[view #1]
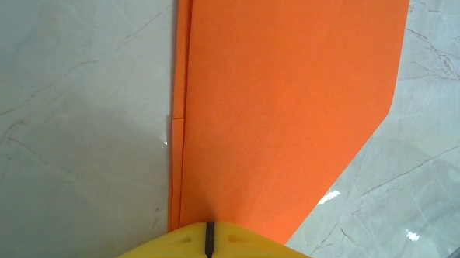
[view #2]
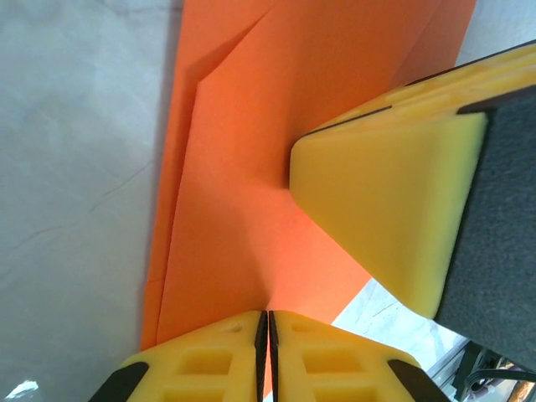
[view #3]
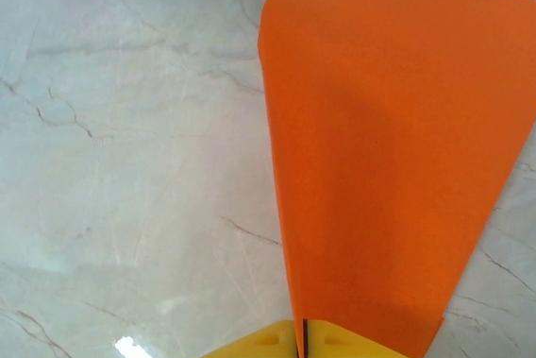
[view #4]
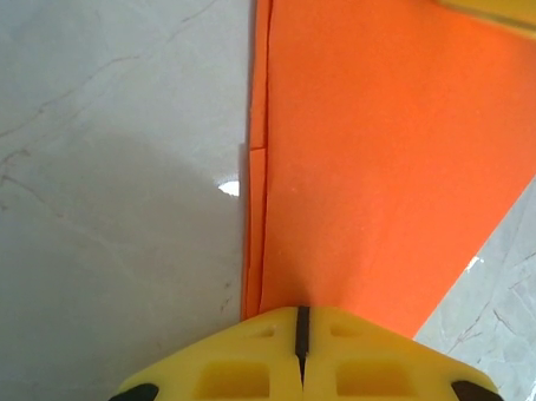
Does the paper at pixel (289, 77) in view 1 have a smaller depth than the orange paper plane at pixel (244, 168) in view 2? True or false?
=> false
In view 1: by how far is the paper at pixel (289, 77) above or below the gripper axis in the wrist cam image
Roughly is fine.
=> up 4 cm
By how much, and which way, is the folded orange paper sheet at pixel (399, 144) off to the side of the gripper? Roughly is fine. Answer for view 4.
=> right 2 cm
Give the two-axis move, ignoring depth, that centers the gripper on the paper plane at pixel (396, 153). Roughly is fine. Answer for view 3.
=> right 3 cm / up 4 cm
